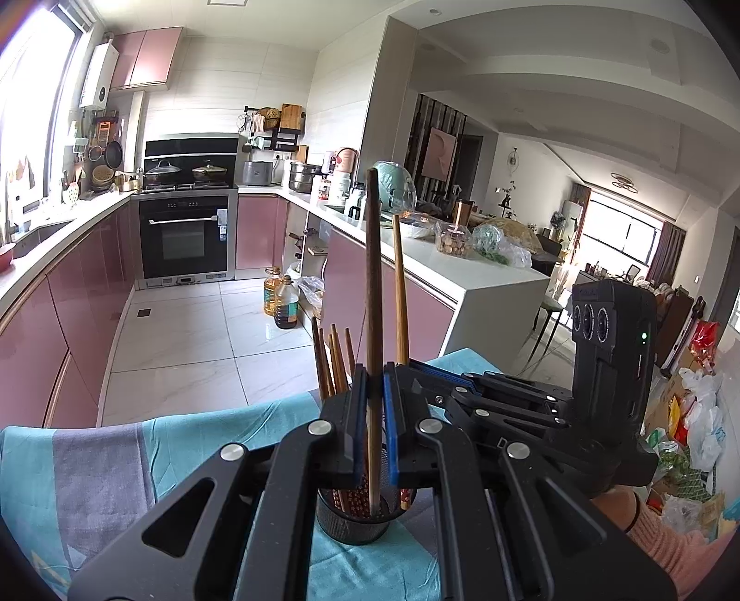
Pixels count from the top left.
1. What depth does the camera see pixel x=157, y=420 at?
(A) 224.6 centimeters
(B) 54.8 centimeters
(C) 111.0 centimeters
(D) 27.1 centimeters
(D)
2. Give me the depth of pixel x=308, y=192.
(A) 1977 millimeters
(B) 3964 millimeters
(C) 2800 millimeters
(A)
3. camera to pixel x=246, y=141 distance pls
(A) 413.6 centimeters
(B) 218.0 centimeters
(B)
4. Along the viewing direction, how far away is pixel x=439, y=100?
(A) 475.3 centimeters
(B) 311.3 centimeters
(B)
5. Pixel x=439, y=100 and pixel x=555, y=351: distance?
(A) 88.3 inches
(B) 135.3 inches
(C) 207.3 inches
(B)
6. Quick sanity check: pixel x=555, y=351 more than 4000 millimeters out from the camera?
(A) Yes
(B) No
(B)
